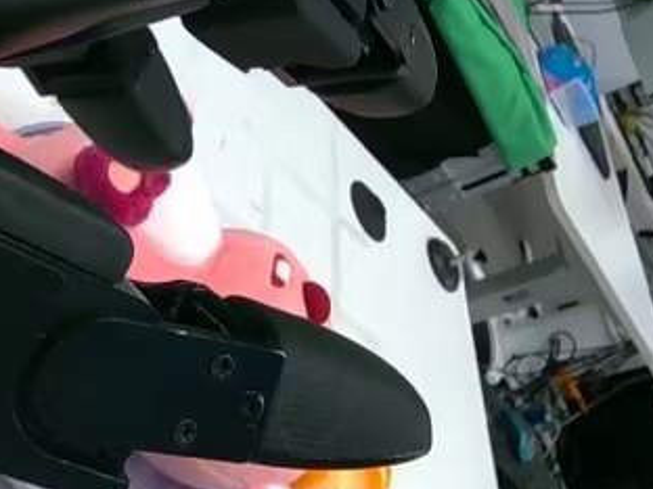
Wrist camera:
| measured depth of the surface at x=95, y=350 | 0.1 m |
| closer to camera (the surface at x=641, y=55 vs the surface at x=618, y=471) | the surface at x=641, y=55 |
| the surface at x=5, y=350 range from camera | 0.1 m |
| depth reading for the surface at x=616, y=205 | 1.7 m |
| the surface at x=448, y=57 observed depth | 1.0 m |
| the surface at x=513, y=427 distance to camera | 1.4 m |
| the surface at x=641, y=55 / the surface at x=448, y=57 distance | 0.6 m |
